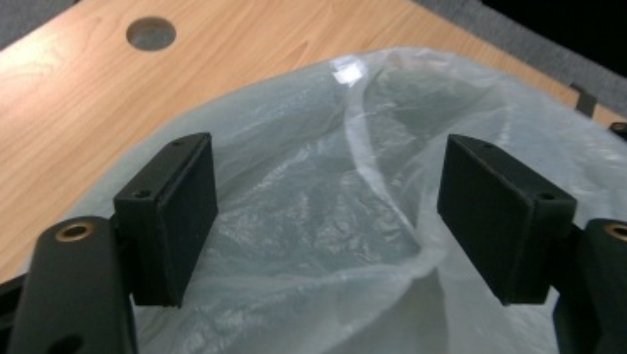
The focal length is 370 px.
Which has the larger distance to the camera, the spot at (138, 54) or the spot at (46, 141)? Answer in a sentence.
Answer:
For the spot at (138, 54) versus the spot at (46, 141), the deeper object is the spot at (138, 54).
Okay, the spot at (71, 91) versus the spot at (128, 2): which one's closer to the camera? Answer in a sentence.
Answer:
The nearer to the camera, of the spot at (71, 91) and the spot at (128, 2), is the spot at (71, 91).
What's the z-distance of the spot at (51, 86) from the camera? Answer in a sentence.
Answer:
The spot at (51, 86) sits 0.327 m from the camera.
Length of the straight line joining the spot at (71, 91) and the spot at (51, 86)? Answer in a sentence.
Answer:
Taking depth into account, the spot at (71, 91) and the spot at (51, 86) are 0.019 m apart.
